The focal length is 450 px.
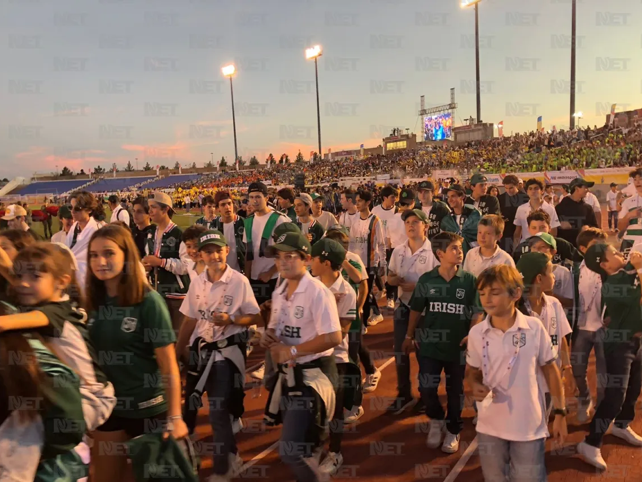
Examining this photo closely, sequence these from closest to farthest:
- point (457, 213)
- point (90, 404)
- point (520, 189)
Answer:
point (90, 404) < point (457, 213) < point (520, 189)

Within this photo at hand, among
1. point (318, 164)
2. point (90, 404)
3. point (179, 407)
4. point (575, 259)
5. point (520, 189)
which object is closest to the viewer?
point (90, 404)

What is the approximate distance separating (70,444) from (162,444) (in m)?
0.52

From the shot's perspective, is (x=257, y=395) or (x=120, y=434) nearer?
(x=120, y=434)

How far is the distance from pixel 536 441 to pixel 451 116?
61.1 meters

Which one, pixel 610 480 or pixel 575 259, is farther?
pixel 575 259

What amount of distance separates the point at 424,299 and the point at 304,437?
6.23 feet

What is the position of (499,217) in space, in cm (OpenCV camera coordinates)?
(195, -26, 493)

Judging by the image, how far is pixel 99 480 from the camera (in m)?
2.91

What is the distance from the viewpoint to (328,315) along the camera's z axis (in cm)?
312

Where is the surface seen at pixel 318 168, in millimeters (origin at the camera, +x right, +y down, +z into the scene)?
(-364, -9549, 59971)

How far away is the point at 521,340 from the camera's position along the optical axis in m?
2.88

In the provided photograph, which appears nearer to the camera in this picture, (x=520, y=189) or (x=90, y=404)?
(x=90, y=404)

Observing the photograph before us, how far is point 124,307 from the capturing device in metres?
2.77

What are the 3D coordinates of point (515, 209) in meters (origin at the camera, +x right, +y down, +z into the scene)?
(4.11, -0.67, 9.57)

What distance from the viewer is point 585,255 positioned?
431cm

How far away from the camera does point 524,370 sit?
2858mm

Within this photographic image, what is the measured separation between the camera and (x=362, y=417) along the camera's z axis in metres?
5.09

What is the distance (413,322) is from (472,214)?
140 inches

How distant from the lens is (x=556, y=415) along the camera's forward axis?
115 inches

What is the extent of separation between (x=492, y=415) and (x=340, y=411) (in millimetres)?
1471

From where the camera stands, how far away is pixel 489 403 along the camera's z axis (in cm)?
293

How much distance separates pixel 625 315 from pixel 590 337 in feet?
1.29
